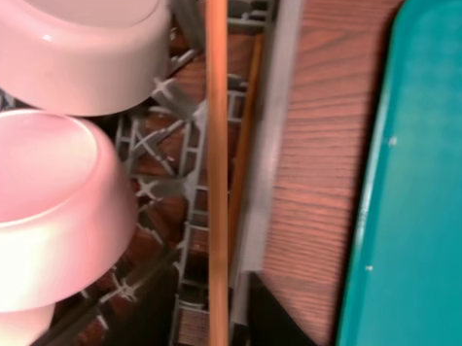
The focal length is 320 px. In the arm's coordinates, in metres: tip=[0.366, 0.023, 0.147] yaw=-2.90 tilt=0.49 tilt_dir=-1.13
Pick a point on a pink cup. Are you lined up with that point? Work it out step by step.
Pink cup: at (15, 210)
Going straight down, the gripper lands at: (230, 220)
Offset right in the image ~ -0.093 m
Offset up in the image ~ 0.017 m
Image right, in the arm's axes = (cos(yaw), sin(yaw)) = (cos(-2.90), sin(-2.90)) = (-0.971, -0.239)
Image up, in the arm's axes = (-sin(yaw), cos(yaw)) = (0.239, -0.971)
Move = offset right * image right + offset up * image up = -0.093 * (-0.971, -0.239) + 0.017 * (0.239, -0.971) = (0.094, 0.006) m
New position = tip + move = (0.366, 0.023) + (0.094, 0.006) = (0.460, 0.029) m
Distance to move = sqrt(0.094**2 + 0.006**2) = 0.094 m
Lined up (within 0.02 m)? 0.094 >= 0.02, so no
